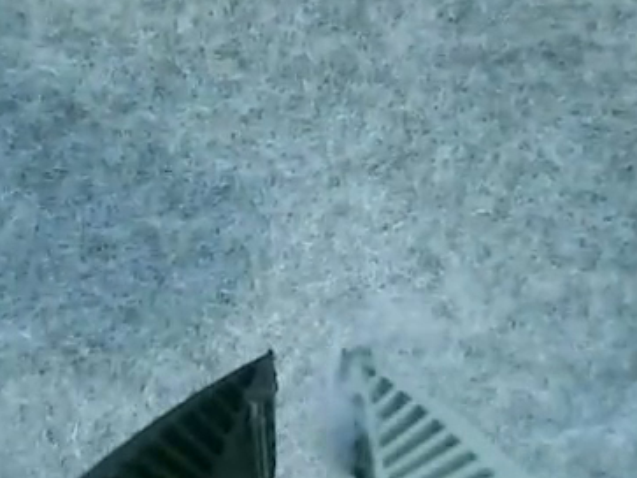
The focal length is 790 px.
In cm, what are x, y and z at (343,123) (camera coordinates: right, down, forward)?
(0.5, -2.3, 15.9)

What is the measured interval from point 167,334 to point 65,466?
0.035 metres

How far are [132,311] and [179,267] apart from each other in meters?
0.013

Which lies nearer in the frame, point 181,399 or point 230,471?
point 230,471

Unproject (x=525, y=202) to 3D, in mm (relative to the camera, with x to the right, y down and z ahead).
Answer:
(40, -7, 156)

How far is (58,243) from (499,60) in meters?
0.096

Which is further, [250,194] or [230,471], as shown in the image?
[250,194]

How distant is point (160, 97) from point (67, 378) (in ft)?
0.200

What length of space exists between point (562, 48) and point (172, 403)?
0.104 metres

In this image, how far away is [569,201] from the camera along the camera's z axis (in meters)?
0.155

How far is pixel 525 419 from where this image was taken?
15.5 centimetres

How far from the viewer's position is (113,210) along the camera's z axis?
6.39 inches

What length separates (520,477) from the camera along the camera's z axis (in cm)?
9.8

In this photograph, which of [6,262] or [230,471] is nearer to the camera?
[230,471]

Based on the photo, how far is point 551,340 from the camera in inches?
6.10

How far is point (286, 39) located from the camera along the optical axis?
0.160 meters

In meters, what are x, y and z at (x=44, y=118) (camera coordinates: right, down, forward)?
(-0.057, -0.025, 0.164)

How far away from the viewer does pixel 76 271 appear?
16.3 centimetres

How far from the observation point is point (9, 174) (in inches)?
6.46

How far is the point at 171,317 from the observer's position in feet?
0.528
